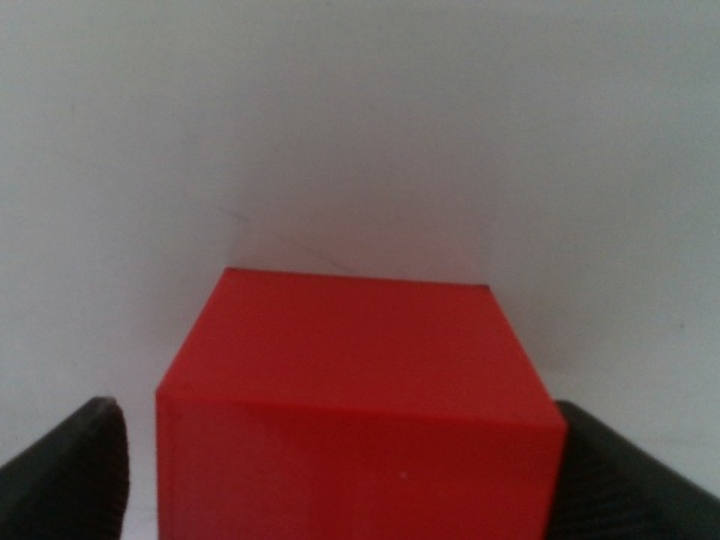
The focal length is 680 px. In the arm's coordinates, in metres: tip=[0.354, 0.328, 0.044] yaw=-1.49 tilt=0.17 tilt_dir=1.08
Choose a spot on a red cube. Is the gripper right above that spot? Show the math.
Red cube: at (356, 405)
Spot straight below the gripper: (326, 450)
Offset right in the image: about 0.006 m
Offset up in the image: about 0.021 m
Image right, in the arm's axes = (cos(yaw), sin(yaw)) = (cos(-1.49), sin(-1.49)) = (0.081, -0.997)
Image up, in the arm's axes = (-sin(yaw), cos(yaw)) = (0.997, 0.081)
Move = offset right * image right + offset up * image up = 0.006 * (0.081, -0.997) + 0.021 * (0.997, 0.081) = (0.021, -0.004) m
Goal = tip + move = (0.354, 0.328) + (0.021, -0.004) = (0.375, 0.324) m
Distance to move = sqrt(0.021^2 + (-0.004)^2) = 0.021 m
Lined up (within 0.02 m)? 0.021 >= 0.02, so no
